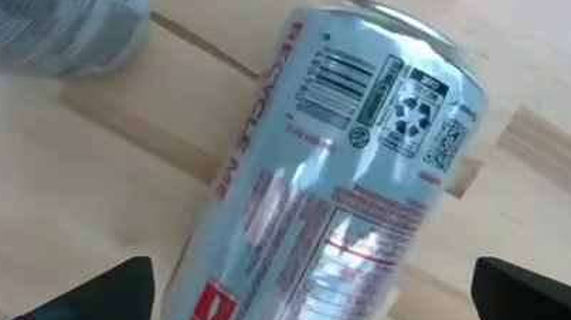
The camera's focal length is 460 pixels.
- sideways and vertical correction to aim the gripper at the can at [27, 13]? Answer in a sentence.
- I'd say 6.0 centimetres left and 5.9 centimetres up.
